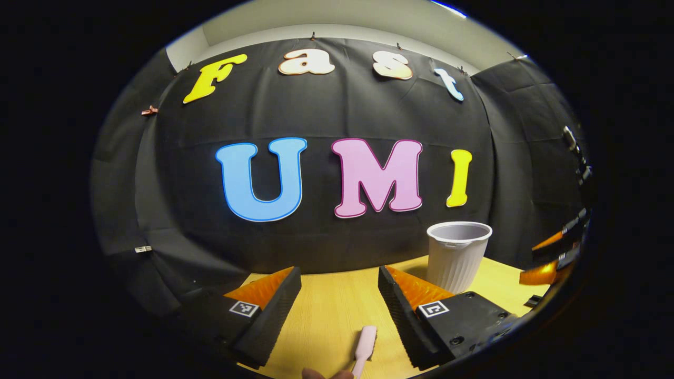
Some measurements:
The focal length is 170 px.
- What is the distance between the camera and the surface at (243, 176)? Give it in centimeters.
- 51.4 cm.
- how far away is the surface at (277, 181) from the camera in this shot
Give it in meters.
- The surface at (277, 181) sits about 0.538 m away.
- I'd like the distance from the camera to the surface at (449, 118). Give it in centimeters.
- Estimated at 59.7 cm.
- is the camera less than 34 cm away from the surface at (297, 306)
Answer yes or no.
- No.
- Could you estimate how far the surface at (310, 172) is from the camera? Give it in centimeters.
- Looks like 56.2 cm.
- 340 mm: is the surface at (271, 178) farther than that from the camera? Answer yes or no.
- Yes.
